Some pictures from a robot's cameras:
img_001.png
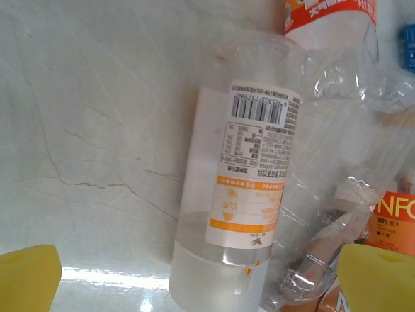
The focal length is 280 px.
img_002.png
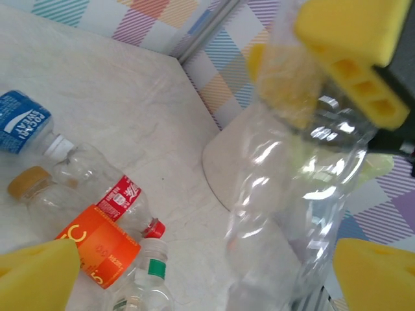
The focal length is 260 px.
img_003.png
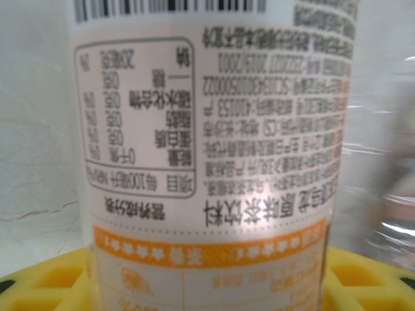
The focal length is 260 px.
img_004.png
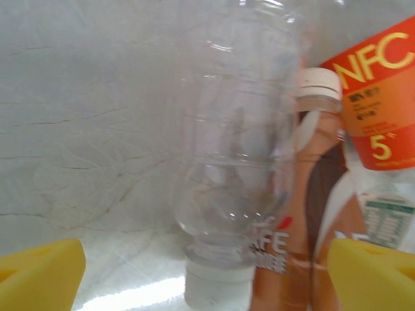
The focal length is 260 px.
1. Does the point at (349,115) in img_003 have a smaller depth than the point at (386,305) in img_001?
no
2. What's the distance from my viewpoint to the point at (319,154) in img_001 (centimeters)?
24.3
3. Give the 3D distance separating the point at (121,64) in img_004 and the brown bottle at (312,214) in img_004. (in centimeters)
11.7
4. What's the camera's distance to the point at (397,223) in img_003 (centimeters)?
17.4
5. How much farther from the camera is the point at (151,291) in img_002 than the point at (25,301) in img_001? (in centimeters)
20.1
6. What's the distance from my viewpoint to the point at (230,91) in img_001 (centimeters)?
13.8
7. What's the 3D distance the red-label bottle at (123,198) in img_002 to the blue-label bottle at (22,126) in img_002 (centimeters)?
13.3
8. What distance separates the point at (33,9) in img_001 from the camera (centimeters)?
13.1
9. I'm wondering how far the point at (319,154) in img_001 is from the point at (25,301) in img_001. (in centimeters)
22.8
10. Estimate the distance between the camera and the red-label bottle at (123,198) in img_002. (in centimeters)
30.9
